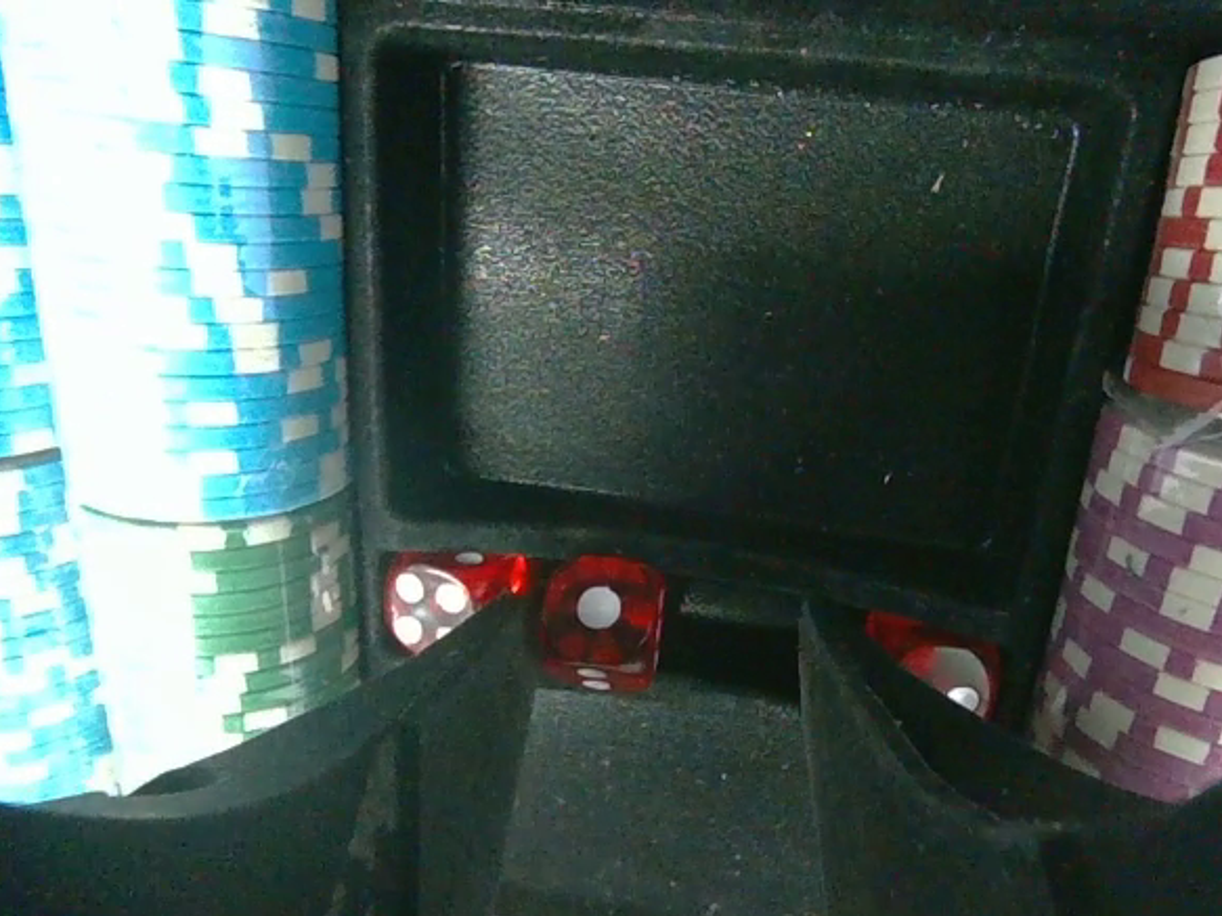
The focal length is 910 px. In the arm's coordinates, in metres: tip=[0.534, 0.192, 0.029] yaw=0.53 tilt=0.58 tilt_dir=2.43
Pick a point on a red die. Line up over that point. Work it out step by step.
Red die: pixel (604, 592)
Spot straight below the gripper: (662, 612)
Gap right in the image ≈ -0.008 m
Gap up in the image ≈ 0.007 m
Image right, in the arm's axes = (cos(yaw), sin(yaw)) = (cos(0.53), sin(0.53)) = (0.863, 0.506)
Image up, in the arm's axes = (-sin(yaw), cos(yaw)) = (-0.506, 0.863)
Move = gap right · image right + gap up · image up = -0.008 · (0.863, 0.506) + 0.007 · (-0.506, 0.863) = (-0.010, 0.002) m
Target = tip + move = (0.534, 0.192) + (-0.010, 0.002) = (0.524, 0.194) m
Distance to move = √((-0.010)² + 0.002²) = 0.010 m
Already lined up (within 0.02 m)? 0.010 < 0.02, so yes
